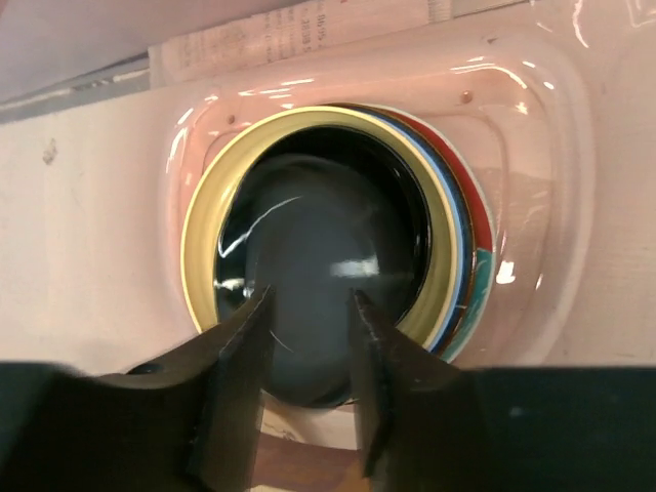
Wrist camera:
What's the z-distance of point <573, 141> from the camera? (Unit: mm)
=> 255 mm
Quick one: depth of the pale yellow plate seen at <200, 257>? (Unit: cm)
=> 30.3 cm
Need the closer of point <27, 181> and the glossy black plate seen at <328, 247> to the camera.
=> the glossy black plate seen at <328, 247>
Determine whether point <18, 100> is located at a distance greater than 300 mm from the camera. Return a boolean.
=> true
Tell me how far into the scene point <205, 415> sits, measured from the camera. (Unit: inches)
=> 2.9 in
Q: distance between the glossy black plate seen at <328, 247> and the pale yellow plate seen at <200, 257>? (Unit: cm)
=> 11.0 cm
